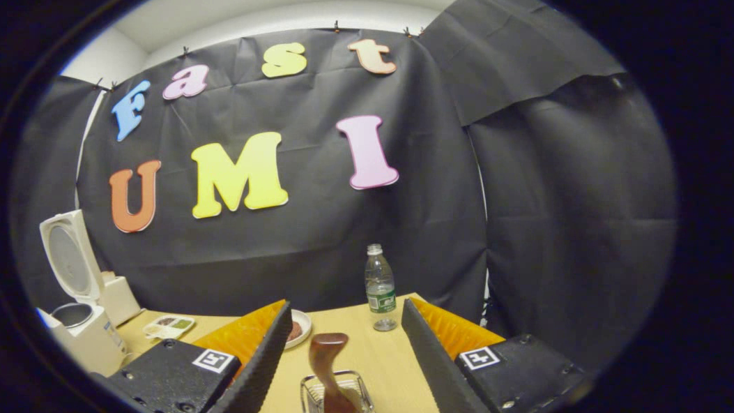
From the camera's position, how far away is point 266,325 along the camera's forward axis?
102 mm

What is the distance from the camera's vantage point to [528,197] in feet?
2.04

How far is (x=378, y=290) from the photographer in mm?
428

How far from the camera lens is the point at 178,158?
23.05 inches

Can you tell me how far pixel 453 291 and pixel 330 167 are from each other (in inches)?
28.85

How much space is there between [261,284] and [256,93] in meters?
0.80

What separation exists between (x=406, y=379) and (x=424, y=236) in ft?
1.94

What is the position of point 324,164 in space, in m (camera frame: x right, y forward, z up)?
(-0.140, 0.731, 0.162)

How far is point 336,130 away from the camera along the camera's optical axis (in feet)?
2.48

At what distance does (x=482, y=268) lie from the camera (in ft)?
2.71

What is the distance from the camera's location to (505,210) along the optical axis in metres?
0.73

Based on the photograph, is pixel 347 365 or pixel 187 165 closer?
pixel 347 365

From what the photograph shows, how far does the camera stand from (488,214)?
2.653 feet

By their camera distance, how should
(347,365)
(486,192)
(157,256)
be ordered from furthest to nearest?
(486,192), (157,256), (347,365)

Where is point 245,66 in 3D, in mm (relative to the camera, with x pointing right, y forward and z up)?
(-493, 671, 698)

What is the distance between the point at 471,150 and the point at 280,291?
944mm

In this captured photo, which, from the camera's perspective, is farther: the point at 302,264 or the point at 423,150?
the point at 423,150

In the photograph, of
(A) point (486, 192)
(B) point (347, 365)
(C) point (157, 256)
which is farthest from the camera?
(A) point (486, 192)

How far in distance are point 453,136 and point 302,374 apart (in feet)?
3.21

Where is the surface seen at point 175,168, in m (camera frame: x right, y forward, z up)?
(-0.687, 0.580, 0.172)

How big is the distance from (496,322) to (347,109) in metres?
1.21

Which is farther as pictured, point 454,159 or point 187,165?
point 454,159

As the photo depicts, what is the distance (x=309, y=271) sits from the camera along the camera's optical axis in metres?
0.67
